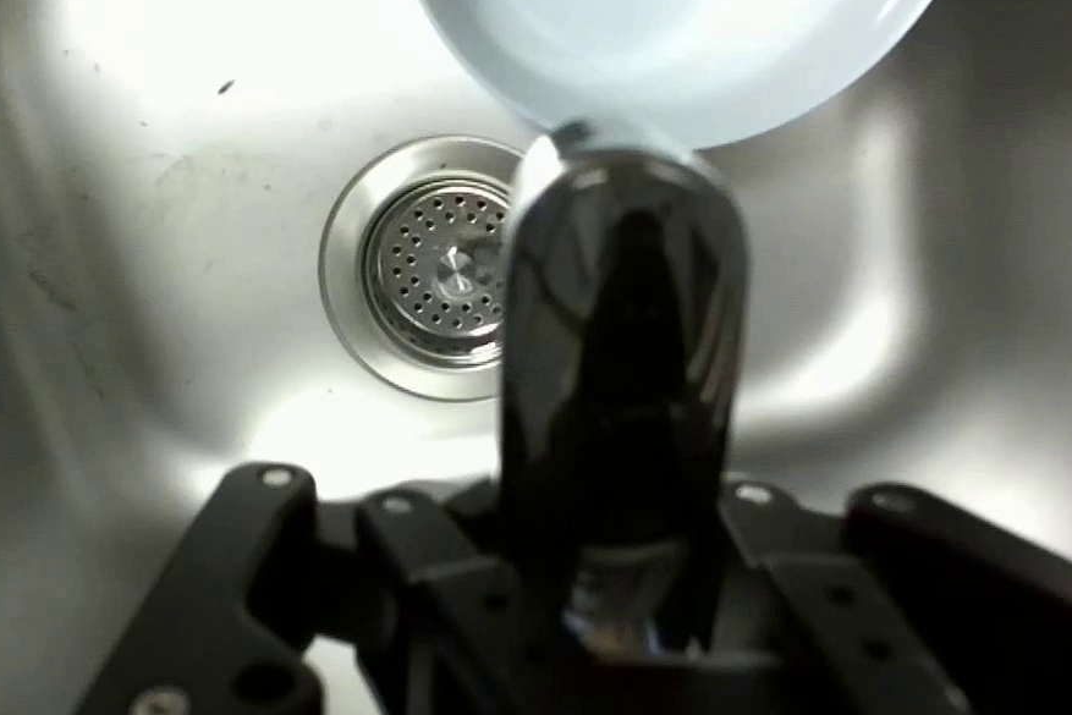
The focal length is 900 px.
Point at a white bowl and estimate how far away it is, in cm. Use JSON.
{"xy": [692, 43], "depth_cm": 33.8}
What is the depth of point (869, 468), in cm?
36.6
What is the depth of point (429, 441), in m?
0.413
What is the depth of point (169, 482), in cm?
42.4
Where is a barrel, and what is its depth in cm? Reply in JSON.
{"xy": [625, 275], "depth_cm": 11.5}
